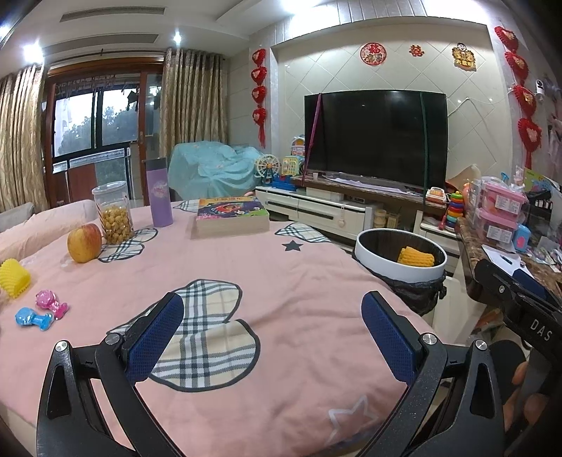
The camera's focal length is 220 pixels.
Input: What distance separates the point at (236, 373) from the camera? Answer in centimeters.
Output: 17.4 centimeters.
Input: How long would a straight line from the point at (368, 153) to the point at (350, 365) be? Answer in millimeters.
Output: 1501 millimeters.
